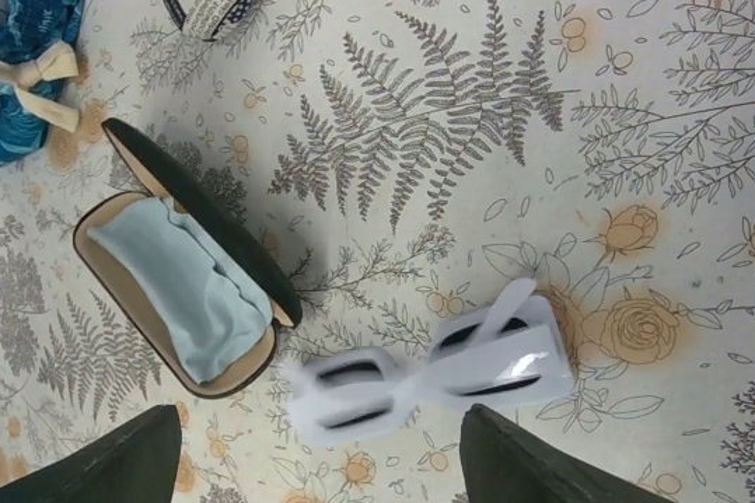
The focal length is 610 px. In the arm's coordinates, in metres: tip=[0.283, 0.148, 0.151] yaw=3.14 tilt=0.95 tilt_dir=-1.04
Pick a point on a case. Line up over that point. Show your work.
Case: at (160, 173)
Going straight down, the gripper lands at: (497, 360)
Gap right in the image ≈ -0.163 m
Gap up in the image ≈ 0.089 m
Image right, in the arm's axes = (cos(yaw), sin(yaw)) = (cos(3.14), sin(3.14)) = (-1.000, 0.002)
Image up, in the arm's axes = (-sin(yaw), cos(yaw)) = (-0.002, -1.000)
Move = gap right × image right + gap up × image up = -0.163 × (-1.000, 0.002) + 0.089 × (-0.002, -1.000) = (0.163, -0.089) m
Target = tip + move = (0.283, 0.148) + (0.163, -0.089) = (0.446, 0.059) m
Length of the move = √(0.163² + (-0.089)²) = 0.186 m
Lined up before moving (within 0.02 m)? 0.186 ≥ 0.02, so no
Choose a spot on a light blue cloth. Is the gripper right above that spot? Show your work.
Light blue cloth: at (205, 296)
Going straight down, the gripper lands at: (497, 360)
Gap right in the image ≈ -0.169 m
Gap up in the image ≈ 0.026 m
Image right, in the arm's axes = (cos(yaw), sin(yaw)) = (cos(3.14), sin(3.14)) = (-1.000, 0.002)
Image up, in the arm's axes = (-sin(yaw), cos(yaw)) = (-0.002, -1.000)
Move = gap right × image right + gap up × image up = -0.169 × (-1.000, 0.002) + 0.026 × (-0.002, -1.000) = (0.169, -0.026) m
Target = tip + move = (0.283, 0.148) + (0.169, -0.026) = (0.452, 0.122) m
Length of the move = √(0.169² + (-0.026)²) = 0.171 m
Lined up (within 0.02 m)? 0.171 ≥ 0.02, so no
